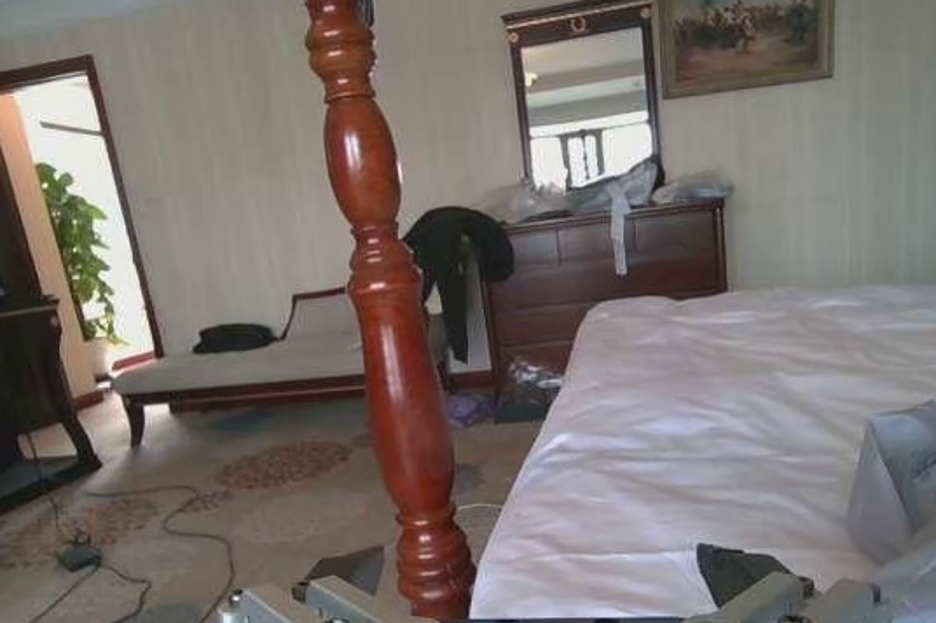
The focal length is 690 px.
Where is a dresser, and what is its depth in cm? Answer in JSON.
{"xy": [535, 309], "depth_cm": 337.1}
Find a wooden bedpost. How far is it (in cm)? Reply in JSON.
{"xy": [404, 391], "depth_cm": 81.6}
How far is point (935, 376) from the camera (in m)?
0.835
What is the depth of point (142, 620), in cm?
177.7
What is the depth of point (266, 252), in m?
4.016
